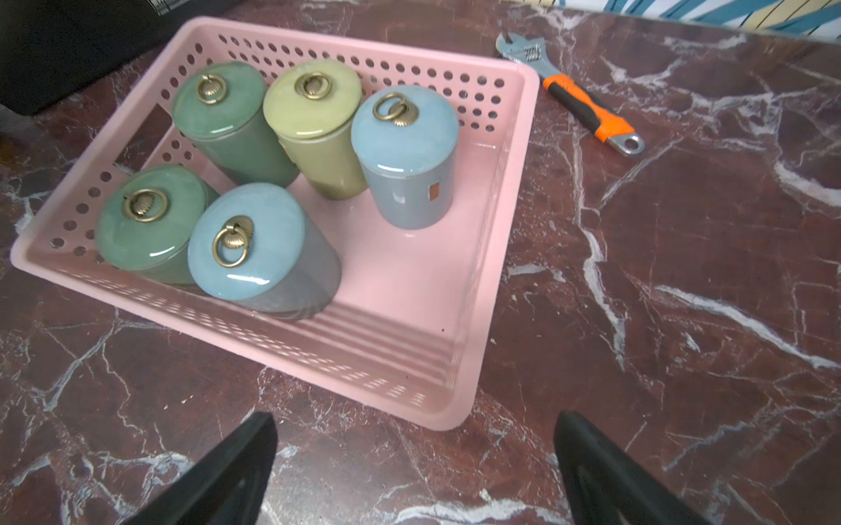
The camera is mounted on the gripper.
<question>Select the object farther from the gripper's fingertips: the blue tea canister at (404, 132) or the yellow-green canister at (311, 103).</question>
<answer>yellow-green canister</answer>
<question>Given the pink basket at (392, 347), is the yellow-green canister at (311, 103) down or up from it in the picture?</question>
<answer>up</answer>
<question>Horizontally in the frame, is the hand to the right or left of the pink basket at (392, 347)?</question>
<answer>right</answer>
